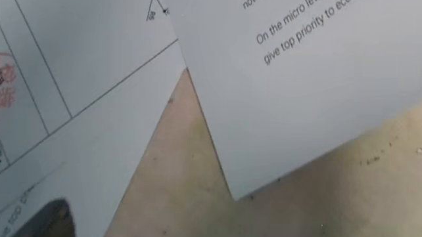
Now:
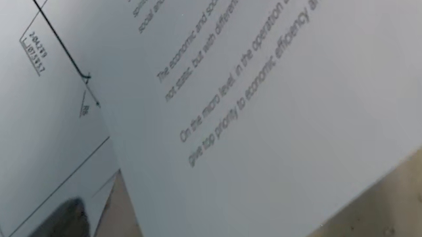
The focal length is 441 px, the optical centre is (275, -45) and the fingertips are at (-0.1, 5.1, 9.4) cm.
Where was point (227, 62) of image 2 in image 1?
out of view
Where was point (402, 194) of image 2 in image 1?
out of view
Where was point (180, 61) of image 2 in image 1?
out of view
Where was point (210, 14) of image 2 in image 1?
out of view
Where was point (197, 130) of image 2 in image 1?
[276, 34]
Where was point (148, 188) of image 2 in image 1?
[217, 82]
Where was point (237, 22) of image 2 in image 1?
out of view
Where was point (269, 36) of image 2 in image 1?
out of view
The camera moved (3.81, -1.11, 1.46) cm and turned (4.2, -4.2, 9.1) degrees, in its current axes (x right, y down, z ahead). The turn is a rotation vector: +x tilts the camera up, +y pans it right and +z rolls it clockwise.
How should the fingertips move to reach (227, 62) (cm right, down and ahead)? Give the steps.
Match in image 1: out of view, so can't triangulate
Depth: about 11.2 cm
Right of the camera: about -1.2 cm
Down from the camera: about 2.5 cm
From the fingertips = (right, down, depth) - fingertips = (-1.2, 2.5, 11.2) - (-0.1, 5.1, 9.4) = (-1.1, -2.6, 1.8) cm
Between the fingers? no
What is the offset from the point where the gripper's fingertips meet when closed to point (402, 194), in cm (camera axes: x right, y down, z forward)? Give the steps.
Match in image 1: out of view, so can't triangulate
Depth: about 13.0 cm
Right of the camera: about 3.8 cm
Down from the camera: about 6.6 cm
From the fingertips = (right, down, depth) - fingertips = (3.8, 6.6, 13.0) - (-0.1, 5.1, 9.4) = (3.9, 1.5, 3.6) cm
Between the fingers? no
